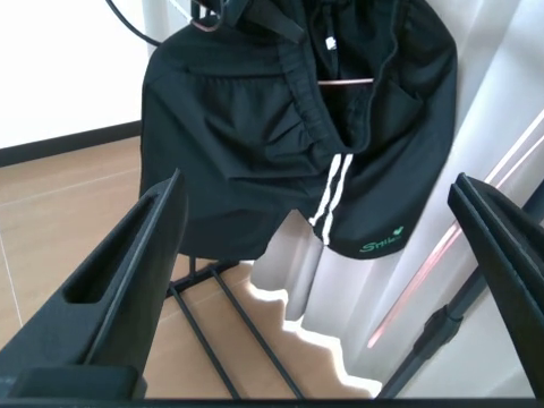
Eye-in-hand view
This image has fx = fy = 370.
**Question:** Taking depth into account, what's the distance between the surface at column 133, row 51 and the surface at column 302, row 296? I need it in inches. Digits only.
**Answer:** 53.6

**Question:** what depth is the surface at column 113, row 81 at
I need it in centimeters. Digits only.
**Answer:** 176.7

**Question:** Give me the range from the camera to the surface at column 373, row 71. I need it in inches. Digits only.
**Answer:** 20.0

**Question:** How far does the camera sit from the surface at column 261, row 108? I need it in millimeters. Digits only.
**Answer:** 461

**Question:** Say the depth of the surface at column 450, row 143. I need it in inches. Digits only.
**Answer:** 24.8

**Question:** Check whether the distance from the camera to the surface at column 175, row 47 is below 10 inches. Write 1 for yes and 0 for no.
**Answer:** 0

